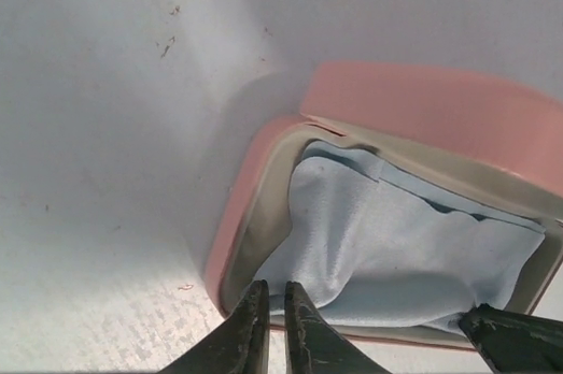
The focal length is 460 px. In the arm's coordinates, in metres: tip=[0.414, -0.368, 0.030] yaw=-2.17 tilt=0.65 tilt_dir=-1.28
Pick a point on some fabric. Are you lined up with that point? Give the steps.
Fabric: at (404, 255)
Going straight down, the gripper lands at: (258, 272)
Offset right in the picture ≈ 0.059 m
Offset up in the picture ≈ -0.002 m
Picture right, in the arm's axes = (cos(yaw), sin(yaw)) = (cos(-2.17), sin(-2.17)) = (-0.564, -0.826)
Picture up, in the arm's axes = (-sin(yaw), cos(yaw)) = (0.826, -0.564)
Move = offset right * picture right + offset up * picture up = 0.059 * (-0.564, -0.826) + (-0.002) * (0.826, -0.564) = (-0.035, -0.048) m
Target = tip + move = (0.414, -0.368) + (-0.035, -0.048) = (0.379, -0.416) m
Length of the move = sqrt((-0.035)^2 + (-0.048)^2) = 0.059 m
Lined up (within 0.02 m)? 0.059 >= 0.02, so no
